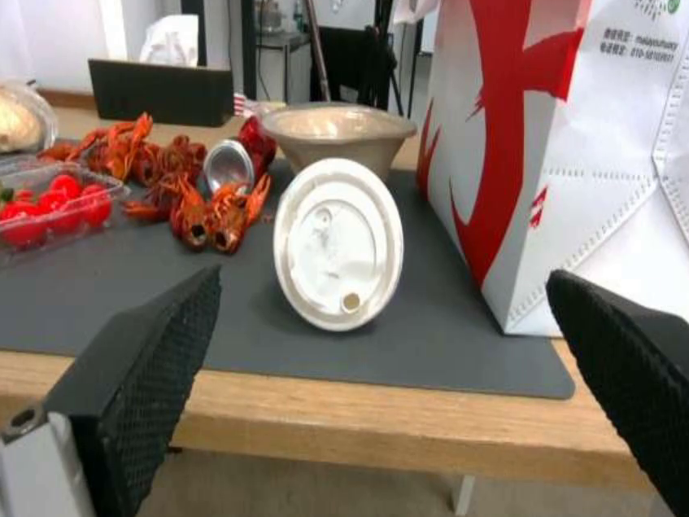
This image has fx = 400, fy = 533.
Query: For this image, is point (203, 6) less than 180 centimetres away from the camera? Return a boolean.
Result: True
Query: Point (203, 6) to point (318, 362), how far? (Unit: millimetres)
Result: 984 millimetres.
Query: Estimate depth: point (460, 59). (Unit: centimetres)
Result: 35.8 centimetres.
